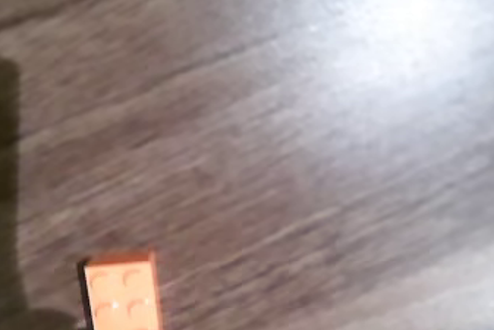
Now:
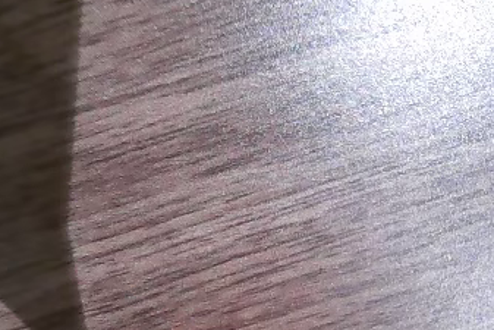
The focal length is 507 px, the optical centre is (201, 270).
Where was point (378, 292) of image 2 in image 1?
[245, 206]
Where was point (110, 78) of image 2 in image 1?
[80, 101]
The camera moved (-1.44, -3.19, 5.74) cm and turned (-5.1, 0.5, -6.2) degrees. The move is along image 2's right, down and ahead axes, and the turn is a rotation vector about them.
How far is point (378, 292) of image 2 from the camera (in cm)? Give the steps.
Match in image 1: (245, 206)
Lens distortion: small
Corrected for the turn = (245, 206) rotated by (5.1, -0.5, 6.2) degrees = (250, 165)
Parallax in x = 250 - 378 = -128 px
Pixels from centre = 250 - 201 = 49 px
Depth = (focal length × move right - pixels from centre × move ahead) / parallax = (507 × (-1.44) - 49 × 5.74) / (-128) = (-730.08 - 281.26) / (-128) = -1011.34 / (-128) = 7.9 cm
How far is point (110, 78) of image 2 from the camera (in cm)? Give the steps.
Match in image 1: (80, 101)
Lens distortion: small
Corrected for the turn = (80, 101) rotated by (5.1, -0.5, 6.2) degrees = (93, 36)
Parallax in y = 36 - 78 = -42 px
Pixels from centre = 36 - 270 = -234 px
Depth = (focal length × move down - pixels from centre × move ahead) / parallax = (507 × (-3.19) - (-234) × 5.74) / (-42) = (-1617.33 - (-1343.16)) / (-42) = -274.17 / (-42) = 6.5 cm
